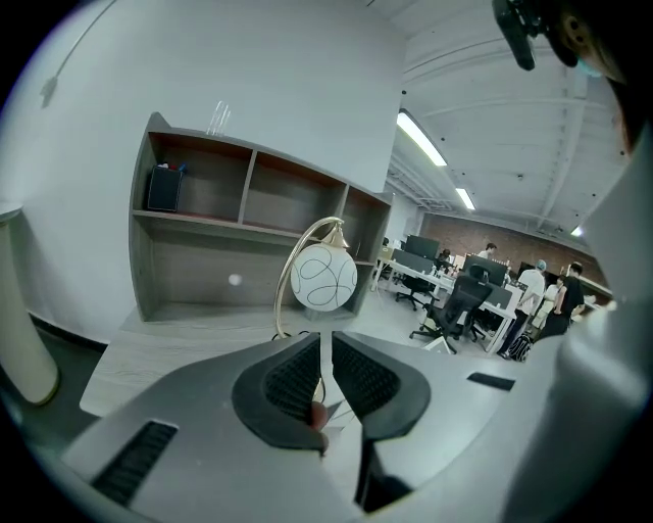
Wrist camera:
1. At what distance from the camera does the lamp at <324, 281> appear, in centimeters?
~23.4 centimeters
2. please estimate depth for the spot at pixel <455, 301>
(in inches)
~50.5 inches
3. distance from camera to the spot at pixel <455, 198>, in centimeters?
~314.4 centimeters
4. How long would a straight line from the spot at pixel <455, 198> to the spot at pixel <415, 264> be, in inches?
~104.9 inches
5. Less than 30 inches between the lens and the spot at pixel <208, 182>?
yes
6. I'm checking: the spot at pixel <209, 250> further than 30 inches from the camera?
no
